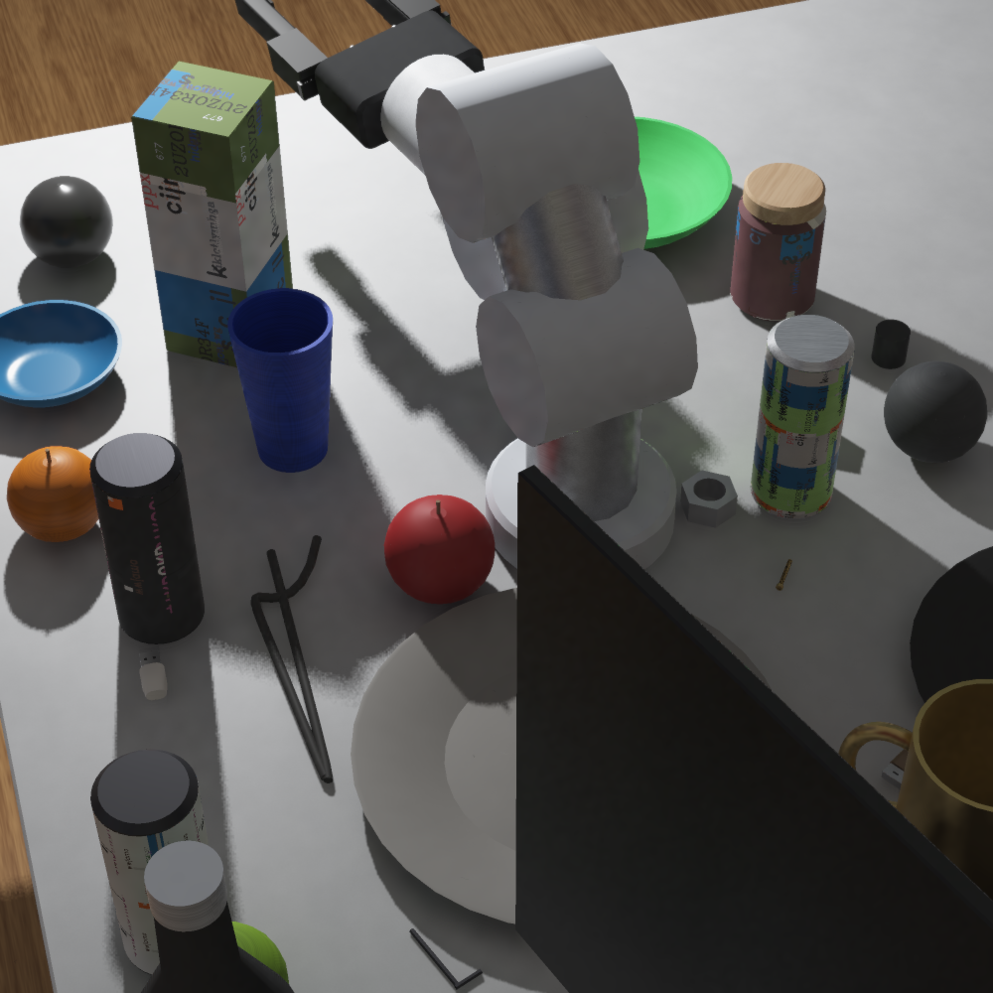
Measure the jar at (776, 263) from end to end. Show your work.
Real size ≈ 11.1 cm
Edges: (771, 321), (786, 163)
Size in the image = √((786 − 771)² + (321 − 163)²) = 159 px
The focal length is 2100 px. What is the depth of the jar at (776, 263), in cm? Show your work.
Depth = focal length × real size ÷ size in the image = 2100 × 11.1 ÷ 159 = 146.6 cm
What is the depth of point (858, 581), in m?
1.313
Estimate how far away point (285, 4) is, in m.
3.035
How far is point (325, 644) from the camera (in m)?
1.277
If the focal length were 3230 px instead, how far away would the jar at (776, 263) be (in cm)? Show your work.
Depth = focal length × real size ÷ size in the image = 3230 × 11.1 ÷ 159 = 225.5 cm
